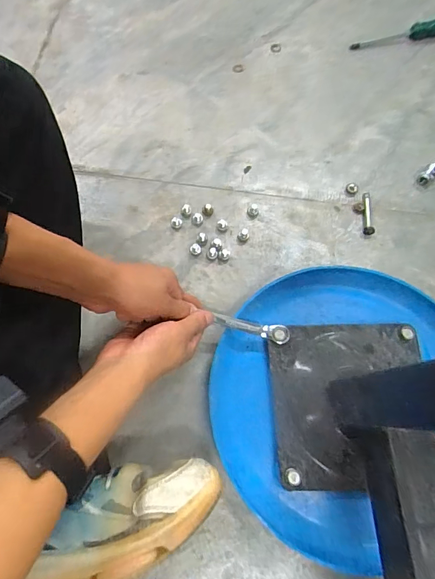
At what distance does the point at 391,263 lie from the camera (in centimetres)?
52.4

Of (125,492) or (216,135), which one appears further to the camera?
(216,135)

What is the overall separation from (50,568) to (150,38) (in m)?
0.688

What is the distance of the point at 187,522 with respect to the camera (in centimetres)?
32.6

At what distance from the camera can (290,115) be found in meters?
0.583

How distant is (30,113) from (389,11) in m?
0.615

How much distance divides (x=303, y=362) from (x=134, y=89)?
455 mm

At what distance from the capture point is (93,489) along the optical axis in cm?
35.6

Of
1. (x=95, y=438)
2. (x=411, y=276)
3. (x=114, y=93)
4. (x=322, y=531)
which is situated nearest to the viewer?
(x=95, y=438)

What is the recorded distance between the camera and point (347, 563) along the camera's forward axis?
1.329 feet

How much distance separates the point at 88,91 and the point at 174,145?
170 mm

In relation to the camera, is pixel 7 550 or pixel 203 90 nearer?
pixel 7 550

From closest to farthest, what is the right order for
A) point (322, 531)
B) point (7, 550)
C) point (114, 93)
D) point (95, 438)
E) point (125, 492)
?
point (7, 550), point (95, 438), point (125, 492), point (322, 531), point (114, 93)

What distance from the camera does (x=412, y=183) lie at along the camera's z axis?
0.561 m

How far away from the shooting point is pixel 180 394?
17.94 inches

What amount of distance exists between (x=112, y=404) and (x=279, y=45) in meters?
0.598

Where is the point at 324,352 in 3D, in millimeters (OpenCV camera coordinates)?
(113, 66, 453)

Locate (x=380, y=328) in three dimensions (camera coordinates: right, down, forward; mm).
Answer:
(176, 41, 465)

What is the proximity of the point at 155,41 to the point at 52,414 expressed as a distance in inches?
22.90

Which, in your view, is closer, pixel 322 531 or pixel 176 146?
pixel 322 531

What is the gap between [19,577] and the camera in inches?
8.98

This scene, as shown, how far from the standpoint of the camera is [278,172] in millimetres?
555

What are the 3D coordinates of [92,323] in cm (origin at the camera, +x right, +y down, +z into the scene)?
(-14.9, 4.0, 46.9)
